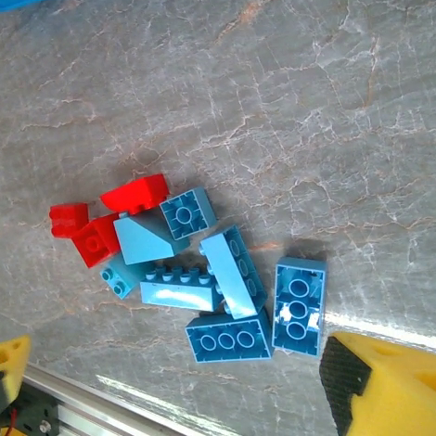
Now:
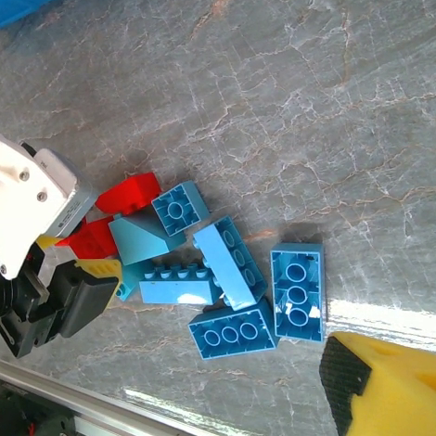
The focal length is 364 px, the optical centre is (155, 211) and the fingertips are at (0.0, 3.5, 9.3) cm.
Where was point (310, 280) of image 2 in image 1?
[311, 295]
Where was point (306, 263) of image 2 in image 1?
[309, 279]
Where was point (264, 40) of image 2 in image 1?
[290, 55]
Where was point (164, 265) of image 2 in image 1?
[165, 267]
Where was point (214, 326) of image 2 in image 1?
[211, 331]
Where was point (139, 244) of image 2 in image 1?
[144, 245]
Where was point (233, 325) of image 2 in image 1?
[230, 332]
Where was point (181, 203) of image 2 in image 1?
[190, 208]
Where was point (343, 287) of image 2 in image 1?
[342, 304]
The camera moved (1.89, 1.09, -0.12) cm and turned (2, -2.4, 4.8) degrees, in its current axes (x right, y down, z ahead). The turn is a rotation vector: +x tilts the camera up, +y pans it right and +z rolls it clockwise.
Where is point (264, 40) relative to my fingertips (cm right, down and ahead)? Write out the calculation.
Match in image 1: (290, 55)
Lens distortion: small
Corrected for the turn = (290, 55) rotated by (-2, 2.4, -4.8) degrees = (292, 56)
Disparity in x = 292 - 264 = 28 px
Pixels from centre = 292 - 155 = 137 px
Depth = (focal length * move right - pixels from centre * move ahead) / disparity = (364 * 1.89 - 137 * (-0.12)) / 28 = (687.96 - (-16.44)) / 28 = 704.4 / 28 = 25.2 cm
Right of the camera = (x - centre x) * depth / focal length = (264 - 155) * 25.2 / 364 = 7.5 cm
Down from the camera = (y - centre y) * depth / focal length = (40 - 211) * 25.2 / 364 = -11.8 cm
From the fingertips = (right, down, depth) - fingertips = (7.5, -11.8, 25.2) - (0.0, 3.5, 9.3) = (7.5, -15.3, 15.9) cm
Between the fingers? no
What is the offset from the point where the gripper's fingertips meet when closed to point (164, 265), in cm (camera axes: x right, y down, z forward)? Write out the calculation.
Match in image 1: (165, 267)
Lens distortion: small
Corrected for the turn = (165, 267) rotated by (-2, 2.4, -4.8) degrees = (186, 279)
Disparity in x = 186 - 164 = 22 px
Pixels from centre = 186 - 155 = 31 px
Depth = (focal length * move right - pixels from centre * move ahead) / disparity = (364 * 1.89 - 31 * (-0.12)) / 22 = (687.96 - (-3.72)) / 22 = 691.68 / 22 = 31.4 cm
Right of the camera = (x - centre x) * depth / focal length = (164 - 155) * 31.4 / 364 = 0.8 cm
Down from the camera = (y - centre y) * depth / focal length = (265 - 211) * 31.4 / 364 = 4.7 cm
From the fingertips = (right, down, depth) - fingertips = (0.8, 4.7, 31.4) - (0.0, 3.5, 9.3) = (0.8, 1.2, 22.1) cm
Between the fingers? no
